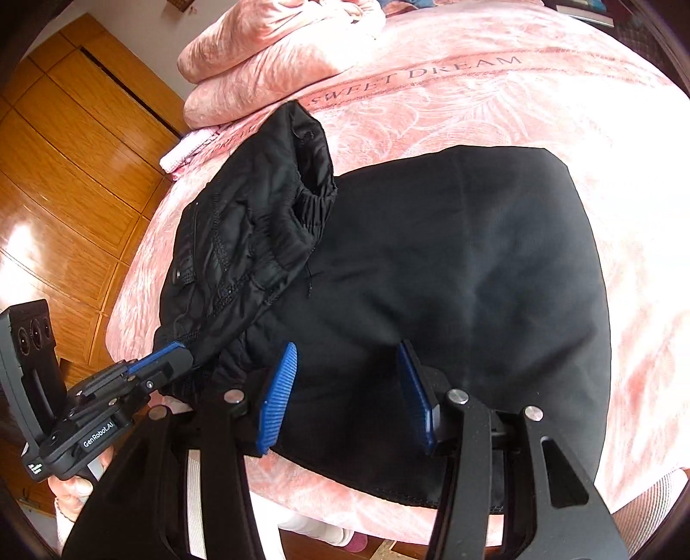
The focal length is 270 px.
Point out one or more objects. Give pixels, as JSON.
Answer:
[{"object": "wooden wardrobe", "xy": [65, 172]}]

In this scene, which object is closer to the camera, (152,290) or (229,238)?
(229,238)

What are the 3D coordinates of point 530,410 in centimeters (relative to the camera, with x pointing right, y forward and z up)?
(5.9, 6.2, -4.1)

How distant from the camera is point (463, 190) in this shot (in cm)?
13.1

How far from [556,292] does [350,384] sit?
0.110 meters

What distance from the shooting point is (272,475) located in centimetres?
15.5

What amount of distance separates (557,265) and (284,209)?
0.514 ft

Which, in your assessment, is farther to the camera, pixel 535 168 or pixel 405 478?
pixel 535 168

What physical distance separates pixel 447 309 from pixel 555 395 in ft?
0.215

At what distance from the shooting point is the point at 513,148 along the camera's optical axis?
13.0 centimetres

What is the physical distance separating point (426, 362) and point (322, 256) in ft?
0.294

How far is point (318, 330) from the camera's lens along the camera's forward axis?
0.475ft

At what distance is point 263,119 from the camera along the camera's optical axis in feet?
1.779

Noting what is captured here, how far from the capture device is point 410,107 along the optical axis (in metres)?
0.287

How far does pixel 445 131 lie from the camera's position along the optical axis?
240 mm

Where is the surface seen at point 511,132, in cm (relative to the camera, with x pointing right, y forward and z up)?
(16.6, 19.6, 15.1)

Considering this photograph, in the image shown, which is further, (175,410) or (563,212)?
(175,410)

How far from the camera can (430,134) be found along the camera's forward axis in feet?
0.815
